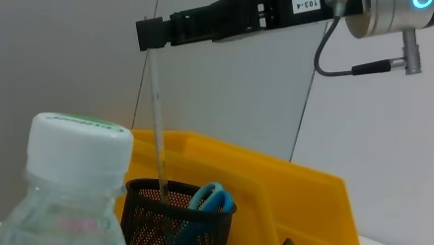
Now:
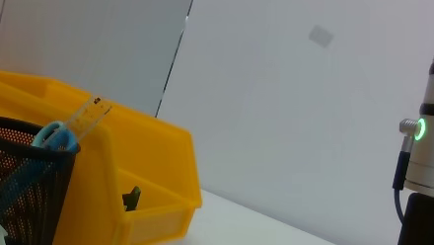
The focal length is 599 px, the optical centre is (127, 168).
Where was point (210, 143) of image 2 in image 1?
[355, 183]
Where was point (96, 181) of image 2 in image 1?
[252, 238]
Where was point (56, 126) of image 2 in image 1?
[212, 188]
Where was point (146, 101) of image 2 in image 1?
[282, 143]
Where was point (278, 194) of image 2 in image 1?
out of view
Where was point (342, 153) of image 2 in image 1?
out of view
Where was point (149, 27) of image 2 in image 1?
[282, 70]
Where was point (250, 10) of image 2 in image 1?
[389, 42]
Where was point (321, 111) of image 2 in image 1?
out of view
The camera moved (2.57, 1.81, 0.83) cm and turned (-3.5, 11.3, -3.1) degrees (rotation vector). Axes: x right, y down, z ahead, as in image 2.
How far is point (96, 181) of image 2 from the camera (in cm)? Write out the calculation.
Same point in image 1: (252, 238)
Lens distortion: small
Without the rotation = (252, 238) rotated by (3.5, -11.3, 3.1) degrees = (129, 203)
Parallax in x = 129 - 96 = 33 px
Pixels from centre = 129 - 127 = 2 px
Depth = (focal length * move right - pixels from centre * move ahead) / parallax = (599 * 2.57 - 2 * 0.83) / 33 = (1539.43 - 1.66) / 33 = 1537.77 / 33 = 46.6 cm
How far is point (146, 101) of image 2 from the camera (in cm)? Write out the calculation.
Same point in image 1: (282, 143)
Lens distortion: small
Without the rotation = (282, 143) rotated by (3.5, -11.3, 3.1) degrees = (163, 113)
Parallax in x = 163 - 146 = 17 px
Pixels from centre = 163 - 127 = 36 px
Depth = (focal length * move right - pixels from centre * move ahead) / parallax = (599 * 2.57 - 36 * 0.83) / 17 = (1539.43 - 29.88) / 17 = 1509.55 / 17 = 88.8 cm
